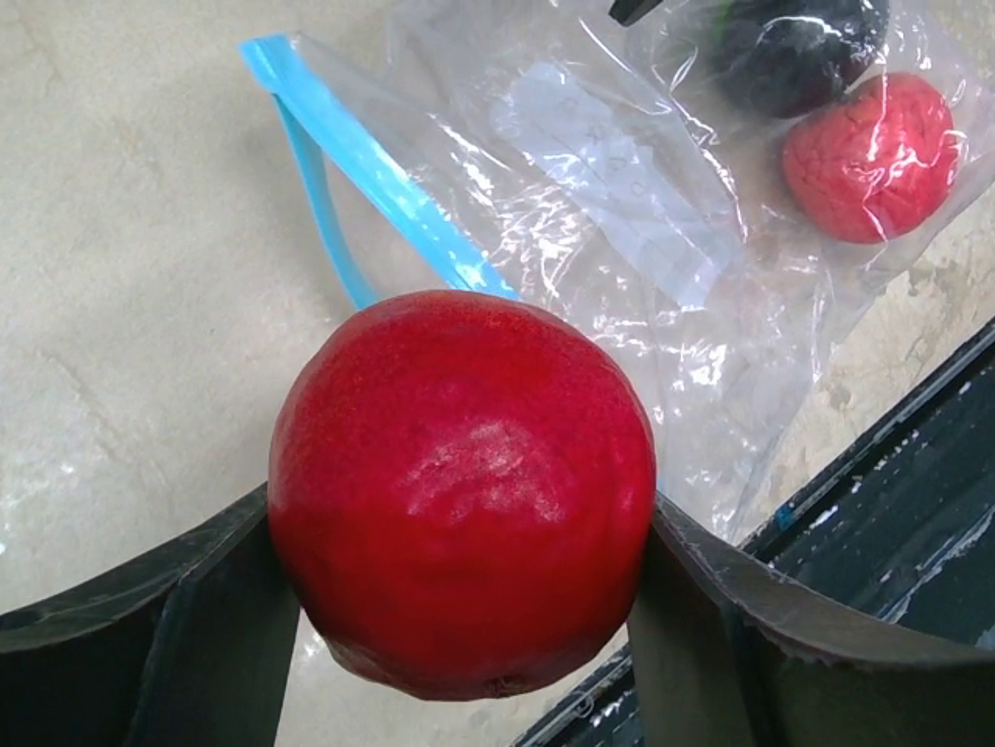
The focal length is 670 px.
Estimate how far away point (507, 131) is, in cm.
27.0
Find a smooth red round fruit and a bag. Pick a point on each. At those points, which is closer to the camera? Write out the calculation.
Smooth red round fruit: at (462, 470), depth ≈ 9.7 cm
Bag: at (683, 178), depth ≈ 29.6 cm
Depths: 9.7 < 29.6
Closer to the camera: smooth red round fruit
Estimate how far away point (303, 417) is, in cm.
10.6
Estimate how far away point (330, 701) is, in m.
0.245
